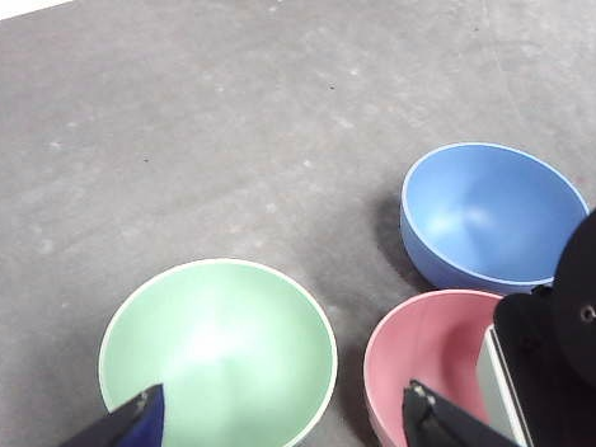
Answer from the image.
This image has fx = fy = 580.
forward reach from the gripper tips to the red bowl near [428, 362]: 28 cm
left/right shift for the blue bowl near [492, 213]: 19 cm right
fingers to the green bowl near [219, 362] forward along the tool axis: 27 cm
sideways alignment to the red bowl near [428, 362]: 11 cm right
